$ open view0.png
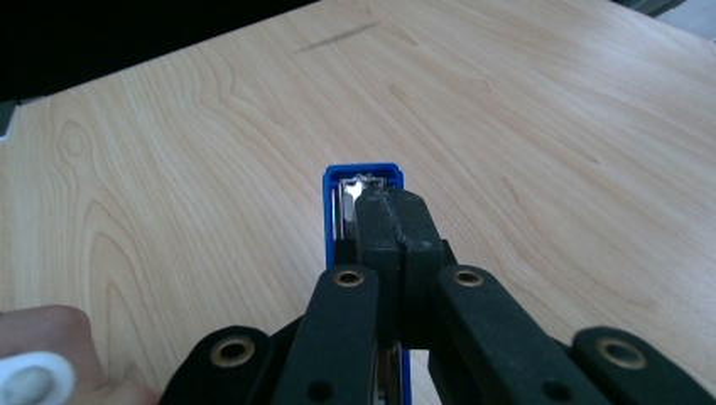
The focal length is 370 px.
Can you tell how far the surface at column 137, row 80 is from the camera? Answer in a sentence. The camera is separated from the surface at column 137, row 80 by 312 mm.
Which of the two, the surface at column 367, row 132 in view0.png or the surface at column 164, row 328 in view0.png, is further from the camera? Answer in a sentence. Comparing the surface at column 164, row 328 in view0.png and the surface at column 367, row 132 in view0.png, the more distant object is the surface at column 367, row 132 in view0.png.
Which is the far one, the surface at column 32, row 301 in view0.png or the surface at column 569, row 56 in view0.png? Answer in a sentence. Of the surface at column 32, row 301 in view0.png and the surface at column 569, row 56 in view0.png, the one farther from the camera is the surface at column 569, row 56 in view0.png.
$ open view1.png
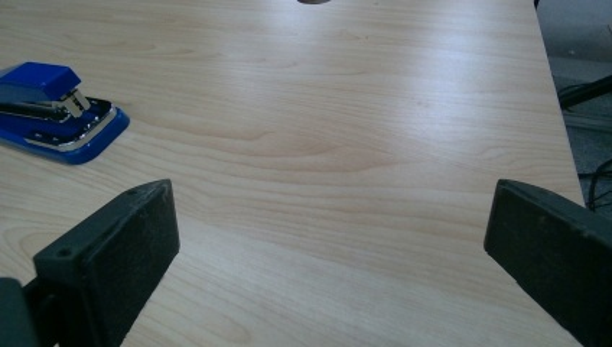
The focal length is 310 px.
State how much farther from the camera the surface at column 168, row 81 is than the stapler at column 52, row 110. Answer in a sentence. Depth-wise, the surface at column 168, row 81 exceeds the stapler at column 52, row 110 by 70 mm.
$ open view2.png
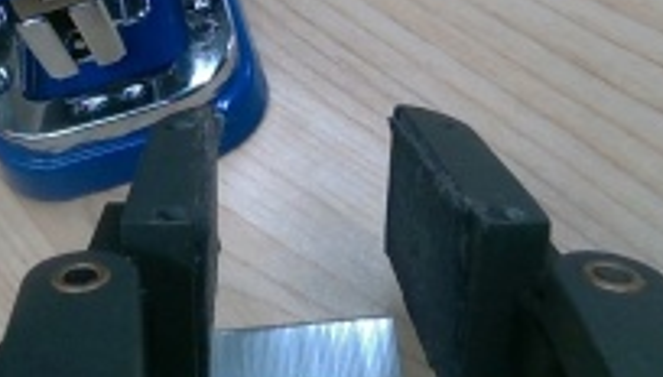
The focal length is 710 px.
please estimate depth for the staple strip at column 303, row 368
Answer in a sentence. Relative to the camera, the staple strip at column 303, row 368 sits at a depth of 114 mm.
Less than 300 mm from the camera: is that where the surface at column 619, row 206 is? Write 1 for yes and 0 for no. 1
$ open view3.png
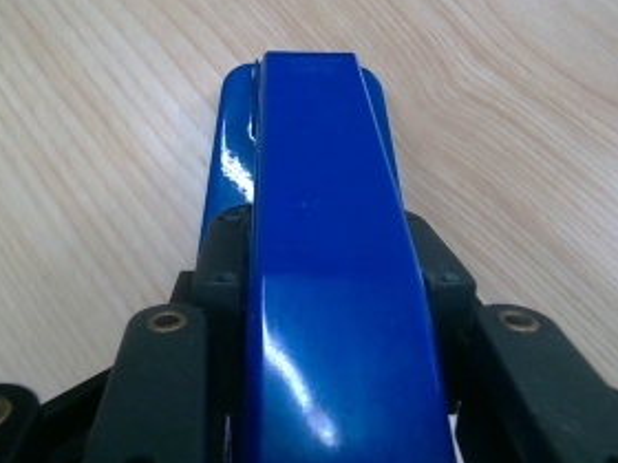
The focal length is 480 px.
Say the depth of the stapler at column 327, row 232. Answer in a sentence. The distance between the lens and the stapler at column 327, row 232 is 78 mm.
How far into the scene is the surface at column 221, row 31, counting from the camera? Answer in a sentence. The distance from the camera to the surface at column 221, row 31 is 162 mm.
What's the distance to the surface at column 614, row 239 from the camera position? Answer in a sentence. The range from the camera to the surface at column 614, row 239 is 142 mm.
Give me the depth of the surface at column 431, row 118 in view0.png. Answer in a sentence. The depth at the surface at column 431, row 118 in view0.png is 262 mm.
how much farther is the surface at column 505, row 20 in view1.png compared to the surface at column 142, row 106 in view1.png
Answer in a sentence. How much farther the surface at column 505, row 20 in view1.png is than the surface at column 142, row 106 in view1.png from the camera: 53 mm.
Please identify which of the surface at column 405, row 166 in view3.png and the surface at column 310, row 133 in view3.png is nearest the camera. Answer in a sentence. Comparing the surface at column 405, row 166 in view3.png and the surface at column 310, row 133 in view3.png, the smaller distance from the camera belongs to the surface at column 310, row 133 in view3.png.
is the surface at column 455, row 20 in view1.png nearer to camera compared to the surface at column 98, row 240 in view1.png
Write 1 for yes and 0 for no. 0
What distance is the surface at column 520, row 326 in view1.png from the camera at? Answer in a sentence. The camera is separated from the surface at column 520, row 326 in view1.png by 140 mm.
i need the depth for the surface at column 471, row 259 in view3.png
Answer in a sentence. The z-distance from the camera to the surface at column 471, row 259 in view3.png is 136 mm.
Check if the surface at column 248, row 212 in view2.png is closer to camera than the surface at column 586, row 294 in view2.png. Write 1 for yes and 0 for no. 0
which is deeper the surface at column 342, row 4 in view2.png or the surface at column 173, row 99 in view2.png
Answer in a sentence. Of the surface at column 342, row 4 in view2.png and the surface at column 173, row 99 in view2.png, the one with the larger depth is the surface at column 342, row 4 in view2.png.
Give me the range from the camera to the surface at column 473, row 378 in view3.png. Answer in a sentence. The surface at column 473, row 378 in view3.png lies at roughly 74 mm from the camera.
